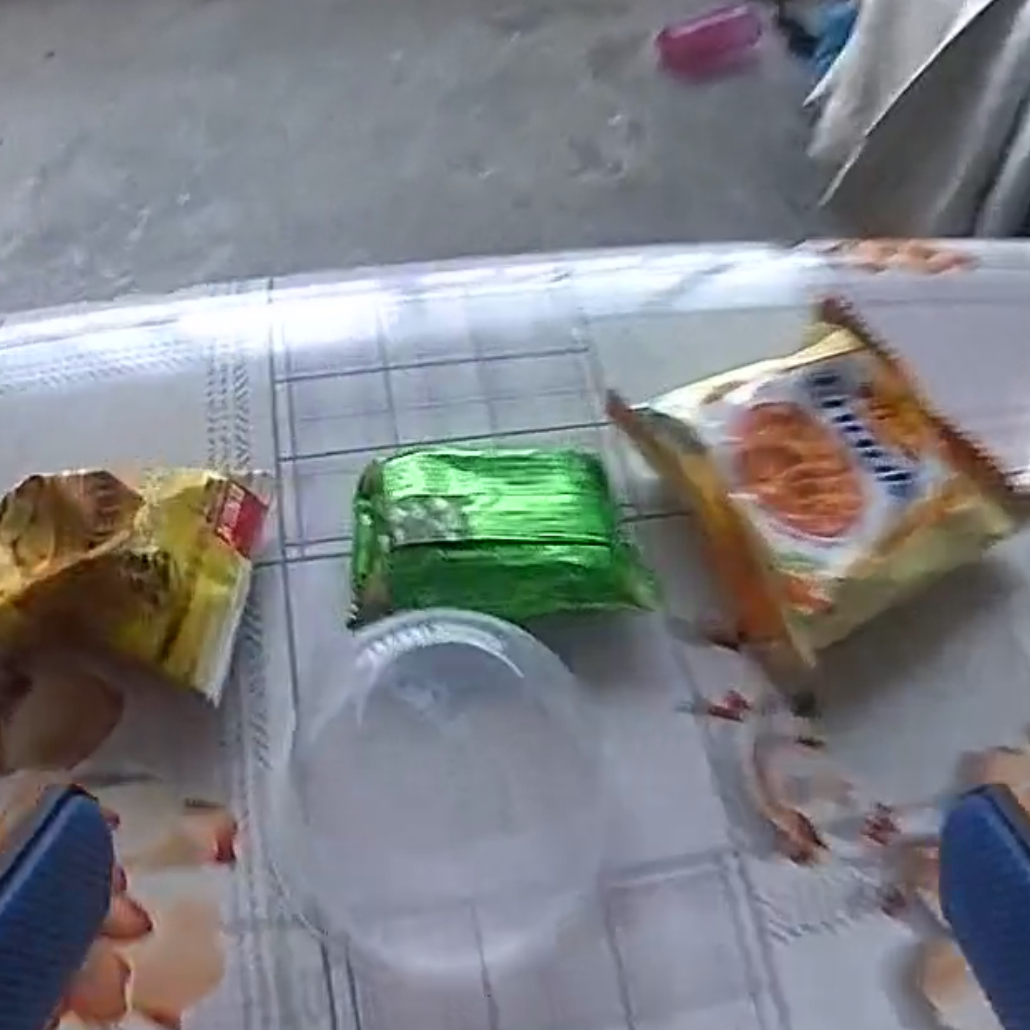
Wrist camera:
For horizontal centring in the photo, must the yellow wrapper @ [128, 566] travel left or right? -> right
Pretend the robot grabs the green snack bag @ [516, 536] and brings it to the yellow wrapper. Does the gripper carry it left or right in the frame? -> left
